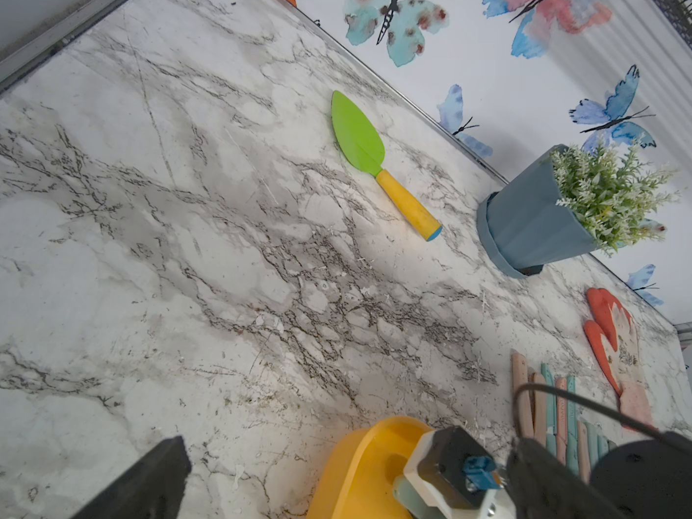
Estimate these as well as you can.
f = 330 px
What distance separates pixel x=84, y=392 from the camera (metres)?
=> about 0.215 metres
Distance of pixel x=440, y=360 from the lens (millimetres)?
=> about 372 millimetres
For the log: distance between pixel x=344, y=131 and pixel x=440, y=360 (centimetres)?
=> about 27.8 centimetres
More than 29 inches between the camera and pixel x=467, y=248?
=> no
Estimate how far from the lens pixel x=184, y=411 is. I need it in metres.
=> about 0.238 metres
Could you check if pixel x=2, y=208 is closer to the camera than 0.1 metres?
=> no
